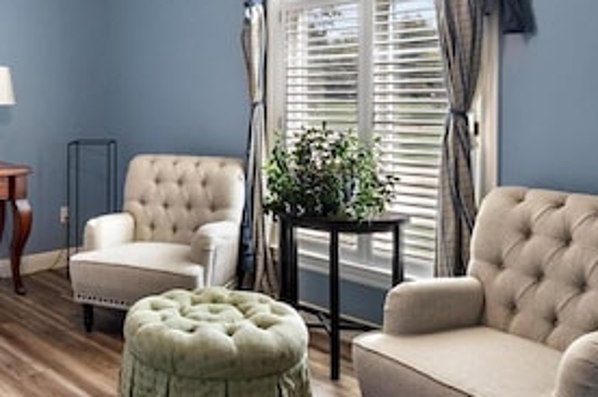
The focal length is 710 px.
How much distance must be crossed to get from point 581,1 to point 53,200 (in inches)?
143

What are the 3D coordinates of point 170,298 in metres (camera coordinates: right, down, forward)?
(-0.55, 0.42, 3.04)

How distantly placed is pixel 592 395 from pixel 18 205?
10.9 feet

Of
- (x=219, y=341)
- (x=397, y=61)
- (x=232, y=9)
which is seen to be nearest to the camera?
(x=219, y=341)

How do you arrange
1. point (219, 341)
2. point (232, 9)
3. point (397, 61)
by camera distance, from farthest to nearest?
1. point (232, 9)
2. point (397, 61)
3. point (219, 341)

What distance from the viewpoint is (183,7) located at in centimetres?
454

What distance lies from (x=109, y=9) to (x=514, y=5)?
125 inches

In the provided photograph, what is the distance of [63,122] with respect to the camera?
16.5 feet

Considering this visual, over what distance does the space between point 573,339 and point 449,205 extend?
0.85 meters

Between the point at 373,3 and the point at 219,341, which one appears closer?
the point at 219,341

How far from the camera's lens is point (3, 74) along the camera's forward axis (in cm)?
429

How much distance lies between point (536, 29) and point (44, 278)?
343 centimetres

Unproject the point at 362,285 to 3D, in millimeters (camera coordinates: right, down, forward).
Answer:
(298, 426, 3868)

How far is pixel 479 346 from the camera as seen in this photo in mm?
2574

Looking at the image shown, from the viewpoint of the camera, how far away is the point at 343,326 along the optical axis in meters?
3.82

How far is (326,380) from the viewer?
3.34 metres

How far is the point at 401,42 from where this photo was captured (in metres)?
3.55

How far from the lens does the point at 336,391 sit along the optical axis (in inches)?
127

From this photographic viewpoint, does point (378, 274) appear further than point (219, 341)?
Yes

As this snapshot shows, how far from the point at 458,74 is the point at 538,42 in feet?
1.07

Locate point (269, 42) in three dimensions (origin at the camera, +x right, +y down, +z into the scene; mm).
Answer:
(-172, -905, 4097)

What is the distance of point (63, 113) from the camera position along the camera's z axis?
16.4 ft
